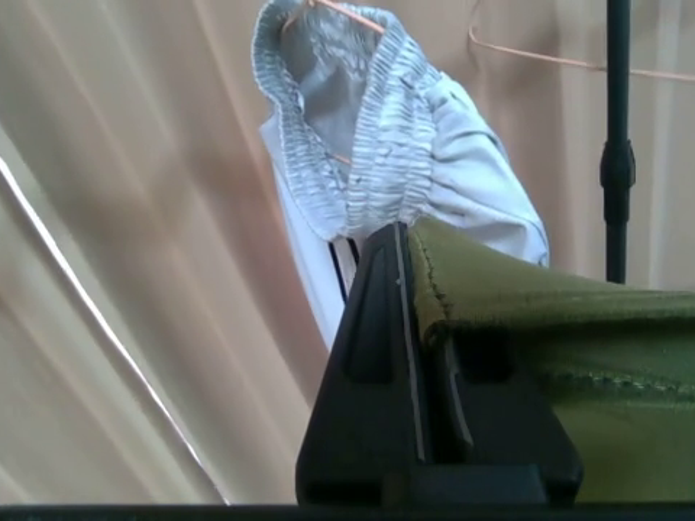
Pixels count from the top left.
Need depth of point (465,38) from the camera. 0.628 metres
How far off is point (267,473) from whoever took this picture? 0.861 metres
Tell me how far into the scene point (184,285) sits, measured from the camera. 0.668 metres
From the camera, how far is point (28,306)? 0.626 metres
